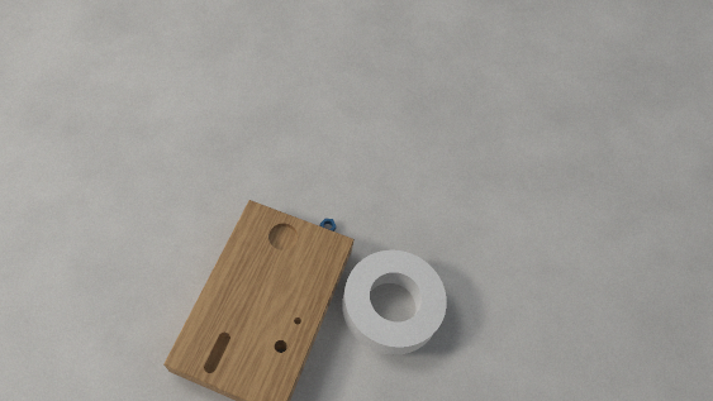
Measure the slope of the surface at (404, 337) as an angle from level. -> 0 deg
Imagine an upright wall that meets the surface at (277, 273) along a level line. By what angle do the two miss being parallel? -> 90 deg
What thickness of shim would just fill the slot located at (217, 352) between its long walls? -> 0.7 cm
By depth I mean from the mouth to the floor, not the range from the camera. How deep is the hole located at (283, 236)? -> 0.5 cm
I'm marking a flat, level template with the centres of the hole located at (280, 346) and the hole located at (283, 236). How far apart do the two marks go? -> 7.1 cm
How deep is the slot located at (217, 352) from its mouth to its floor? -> 0.7 cm
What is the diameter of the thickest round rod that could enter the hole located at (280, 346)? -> 0.8 cm
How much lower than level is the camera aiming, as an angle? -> 61 deg
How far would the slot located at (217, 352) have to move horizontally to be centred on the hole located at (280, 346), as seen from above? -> 3.7 cm
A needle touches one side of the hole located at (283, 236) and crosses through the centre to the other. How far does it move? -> 1.9 cm
